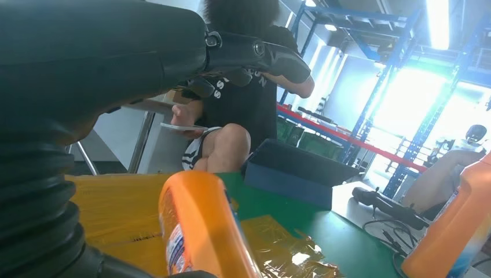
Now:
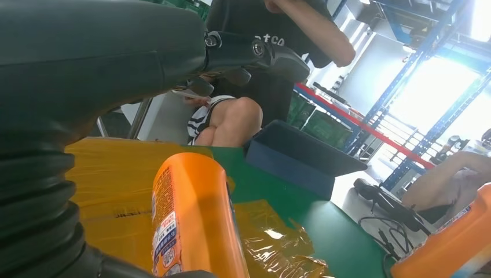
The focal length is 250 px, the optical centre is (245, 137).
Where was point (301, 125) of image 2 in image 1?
[292, 146]
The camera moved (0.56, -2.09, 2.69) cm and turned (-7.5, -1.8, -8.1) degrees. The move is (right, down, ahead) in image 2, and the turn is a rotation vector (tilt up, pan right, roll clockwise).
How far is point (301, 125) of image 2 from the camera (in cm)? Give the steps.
In image 1: (292, 146)
Lens distortion: small
With the camera's turn undone = (292, 146) rotated by (7.5, 1.8, 8.1) degrees = (301, 120)
Disparity in y = 120 - 125 = -5 px, too small to triangulate
Depth ≈ 237.9 cm
